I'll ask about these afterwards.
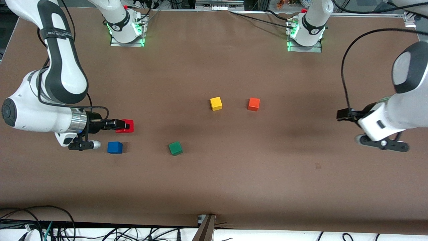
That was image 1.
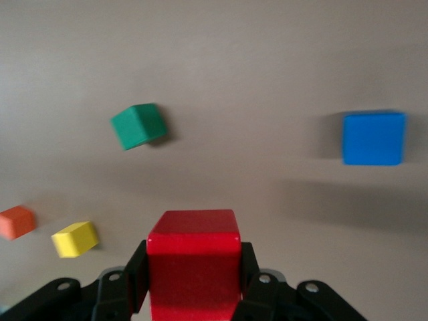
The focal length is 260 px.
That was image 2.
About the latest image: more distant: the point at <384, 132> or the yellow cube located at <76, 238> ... the yellow cube located at <76, 238>
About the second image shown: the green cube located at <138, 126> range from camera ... 34.6 cm
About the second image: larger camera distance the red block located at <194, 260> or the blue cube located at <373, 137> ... the blue cube
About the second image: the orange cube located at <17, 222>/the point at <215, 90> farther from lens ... the orange cube located at <17, 222>
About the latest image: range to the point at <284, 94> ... 31.2 cm
